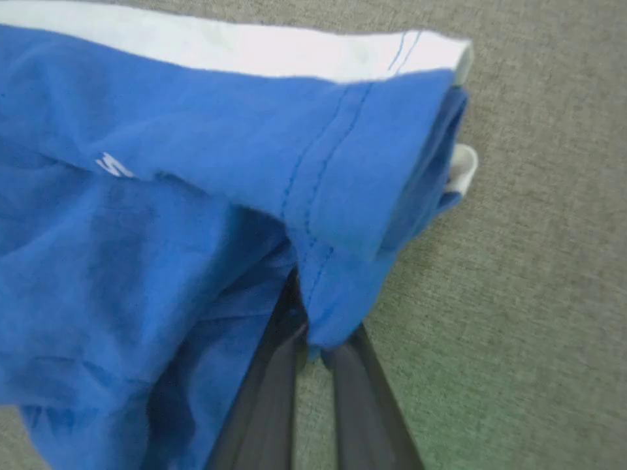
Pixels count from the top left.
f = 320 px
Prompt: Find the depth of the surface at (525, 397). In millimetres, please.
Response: The camera is separated from the surface at (525, 397) by 97 millimetres.

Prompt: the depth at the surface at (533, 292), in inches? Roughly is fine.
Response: The z-distance from the camera to the surface at (533, 292) is 4 inches.

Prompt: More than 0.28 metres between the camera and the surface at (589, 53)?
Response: No

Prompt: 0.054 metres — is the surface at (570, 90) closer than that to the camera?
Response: No

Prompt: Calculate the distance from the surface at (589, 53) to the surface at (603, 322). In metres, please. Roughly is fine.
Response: The distance separating the surface at (589, 53) and the surface at (603, 322) is roughly 0.10 metres.

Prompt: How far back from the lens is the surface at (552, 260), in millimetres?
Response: The surface at (552, 260) has a depth from the camera of 103 millimetres.

